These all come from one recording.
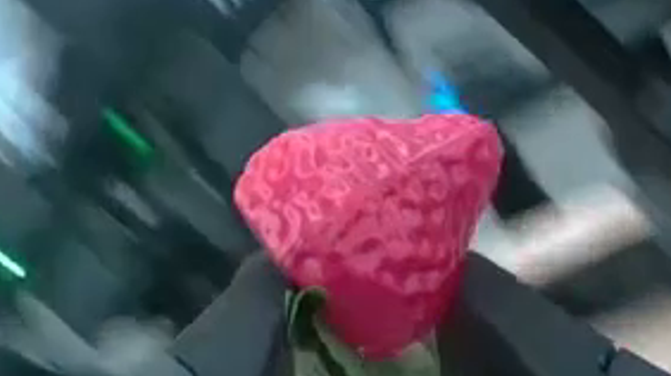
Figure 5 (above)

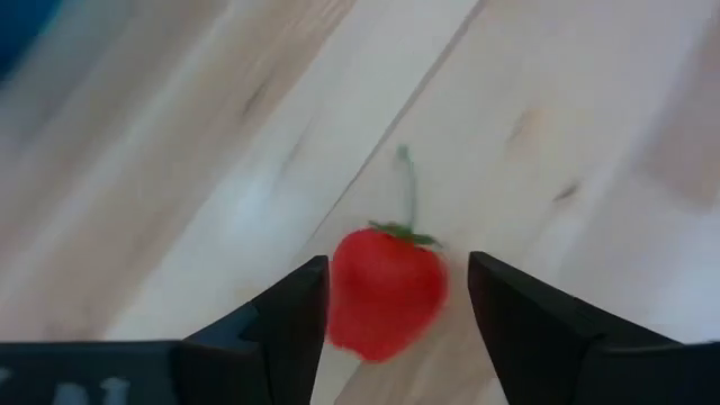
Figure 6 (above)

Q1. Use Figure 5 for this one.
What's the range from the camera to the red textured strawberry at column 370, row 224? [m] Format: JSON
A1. {"value_m": 0.094}

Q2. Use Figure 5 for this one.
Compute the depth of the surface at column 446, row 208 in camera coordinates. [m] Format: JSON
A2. {"value_m": 0.097}

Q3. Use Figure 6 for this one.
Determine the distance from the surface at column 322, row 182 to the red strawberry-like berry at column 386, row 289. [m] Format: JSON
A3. {"value_m": 0.051}

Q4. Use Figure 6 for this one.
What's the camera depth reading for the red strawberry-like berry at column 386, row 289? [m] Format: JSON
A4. {"value_m": 0.128}

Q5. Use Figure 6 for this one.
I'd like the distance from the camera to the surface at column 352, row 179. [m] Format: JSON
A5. {"value_m": 0.151}

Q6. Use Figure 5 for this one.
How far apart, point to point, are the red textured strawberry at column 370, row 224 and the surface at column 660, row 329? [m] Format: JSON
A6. {"value_m": 0.633}

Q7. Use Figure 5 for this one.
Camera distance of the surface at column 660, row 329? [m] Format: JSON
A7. {"value_m": 0.659}

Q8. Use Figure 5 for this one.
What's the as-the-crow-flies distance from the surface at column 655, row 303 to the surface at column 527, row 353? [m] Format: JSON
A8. {"value_m": 0.665}

